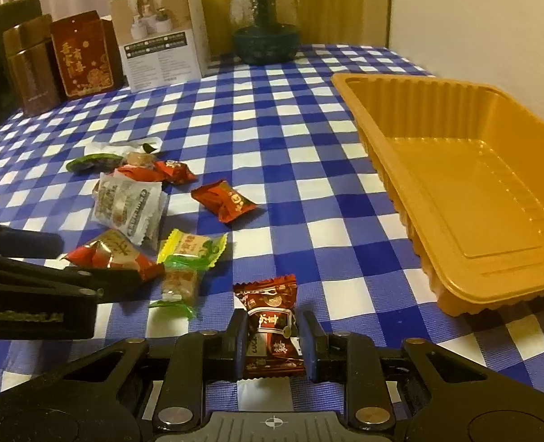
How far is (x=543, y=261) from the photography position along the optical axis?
0.20 meters

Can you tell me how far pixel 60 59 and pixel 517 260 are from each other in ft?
2.37

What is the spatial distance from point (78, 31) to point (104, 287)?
1.828ft

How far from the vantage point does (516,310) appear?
0.17 metres

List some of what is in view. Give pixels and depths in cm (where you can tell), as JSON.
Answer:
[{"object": "orange plastic tray", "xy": [409, 82], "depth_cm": 30.7}, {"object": "dark red candy", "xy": [269, 323], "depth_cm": 13.7}, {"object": "white product box", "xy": [162, 39], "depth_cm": 47.2}, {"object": "glass jar", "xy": [265, 21]}, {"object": "brown tin", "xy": [31, 66], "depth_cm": 46.4}, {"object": "red box", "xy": [83, 57], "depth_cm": 49.4}]

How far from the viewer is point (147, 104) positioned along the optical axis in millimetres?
465

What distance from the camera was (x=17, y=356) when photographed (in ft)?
0.55

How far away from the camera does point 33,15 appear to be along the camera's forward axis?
0.68 metres

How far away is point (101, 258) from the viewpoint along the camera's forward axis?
0.642 ft

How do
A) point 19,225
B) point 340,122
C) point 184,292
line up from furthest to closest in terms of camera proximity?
1. point 340,122
2. point 19,225
3. point 184,292

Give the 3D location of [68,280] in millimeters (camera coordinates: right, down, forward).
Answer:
(-82, 23, 117)

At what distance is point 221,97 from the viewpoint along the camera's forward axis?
17.82 inches

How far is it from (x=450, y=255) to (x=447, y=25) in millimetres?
510

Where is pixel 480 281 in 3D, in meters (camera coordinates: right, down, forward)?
(0.087, 0.024, 0.119)

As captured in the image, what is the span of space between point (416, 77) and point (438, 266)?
10.44 inches

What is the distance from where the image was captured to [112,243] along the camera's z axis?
0.666 ft

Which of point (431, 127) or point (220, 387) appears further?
point (431, 127)

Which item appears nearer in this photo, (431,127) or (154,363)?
(154,363)
